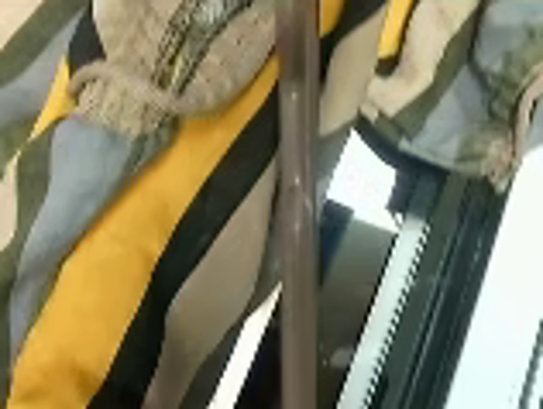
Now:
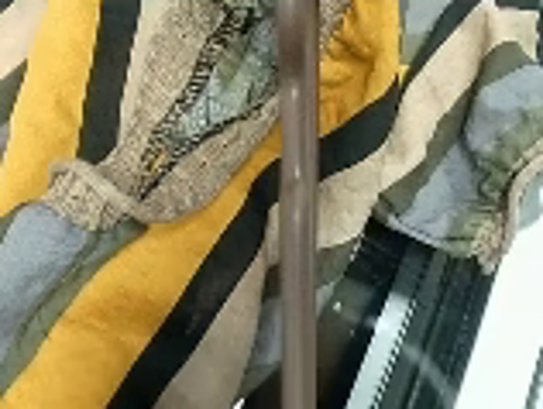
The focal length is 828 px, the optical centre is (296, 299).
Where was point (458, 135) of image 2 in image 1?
[467, 57]
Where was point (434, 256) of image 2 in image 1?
[448, 179]
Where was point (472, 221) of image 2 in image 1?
[482, 140]
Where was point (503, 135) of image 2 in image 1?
[511, 51]
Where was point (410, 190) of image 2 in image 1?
[421, 114]
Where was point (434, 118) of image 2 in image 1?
[443, 39]
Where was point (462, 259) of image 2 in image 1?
[474, 181]
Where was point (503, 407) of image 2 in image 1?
[520, 321]
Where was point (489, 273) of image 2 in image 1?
[502, 192]
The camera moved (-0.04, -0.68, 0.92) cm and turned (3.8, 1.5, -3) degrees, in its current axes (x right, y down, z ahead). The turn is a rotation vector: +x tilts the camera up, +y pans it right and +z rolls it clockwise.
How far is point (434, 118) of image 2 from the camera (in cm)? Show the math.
Match in image 1: (443, 39)
Lens distortion: small
With the camera's turn undone = (443, 39) rotated by (-3.8, -1.5, 3) degrees = (430, 106)
Disparity in y = 106 − 118 = -12 px
Pixels from centre = 106 − 299 = -193 px
Depth = (focal length × move down − pixels from centre × move ahead) ÷ disparity = (828 × (-0.68) − (-193) × 0.92) ÷ (-12) = (-563.04 − (-177.56)) ÷ (-12) = -385.48 ÷ (-12) = 32.1 cm
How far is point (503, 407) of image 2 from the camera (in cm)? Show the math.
Match in image 1: (520, 321)
Lens distortion: small
With the camera's turn undone = (520, 321) rotated by (-3.8, -1.5, 3) degrees = (495, 387)
Disparity in y = 387 − 407 = -20 px
Pixels from centre = 387 − 299 = 88 px
Depth = (focal length × move down − pixels from centre × move ahead) ÷ disparity = (828 × (-0.68) − 88 × 0.92) ÷ (-20) = (-563.04 − 80.96) ÷ (-20) = -644 ÷ (-20) = 32.2 cm
